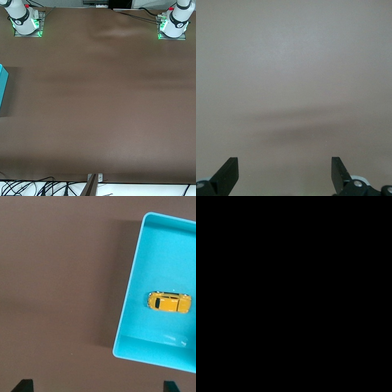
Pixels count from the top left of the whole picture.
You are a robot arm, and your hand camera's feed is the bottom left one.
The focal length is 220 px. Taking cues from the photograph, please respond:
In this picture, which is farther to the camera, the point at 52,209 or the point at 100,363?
the point at 100,363

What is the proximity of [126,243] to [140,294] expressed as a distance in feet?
0.428

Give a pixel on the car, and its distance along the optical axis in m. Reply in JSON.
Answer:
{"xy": [169, 302], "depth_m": 0.519}

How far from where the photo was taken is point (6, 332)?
2.090 ft

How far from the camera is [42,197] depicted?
531 mm

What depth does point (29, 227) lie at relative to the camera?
55.3 cm

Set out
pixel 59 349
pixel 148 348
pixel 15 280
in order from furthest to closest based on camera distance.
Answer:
pixel 59 349 → pixel 15 280 → pixel 148 348

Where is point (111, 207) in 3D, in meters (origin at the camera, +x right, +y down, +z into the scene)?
(0.031, -0.198, 0.518)

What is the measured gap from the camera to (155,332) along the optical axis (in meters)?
0.584

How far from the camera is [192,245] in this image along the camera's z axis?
51.5 cm

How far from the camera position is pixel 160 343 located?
0.588 m

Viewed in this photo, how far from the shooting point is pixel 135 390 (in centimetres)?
63.8

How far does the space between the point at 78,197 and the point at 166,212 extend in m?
0.204

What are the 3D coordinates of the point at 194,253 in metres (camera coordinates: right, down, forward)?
(0.232, -0.096, 0.519)

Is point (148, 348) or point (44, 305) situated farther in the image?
point (44, 305)

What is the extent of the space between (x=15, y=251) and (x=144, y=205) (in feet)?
1.090

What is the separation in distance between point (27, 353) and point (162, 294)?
415 millimetres

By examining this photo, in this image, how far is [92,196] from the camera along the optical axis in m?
0.516
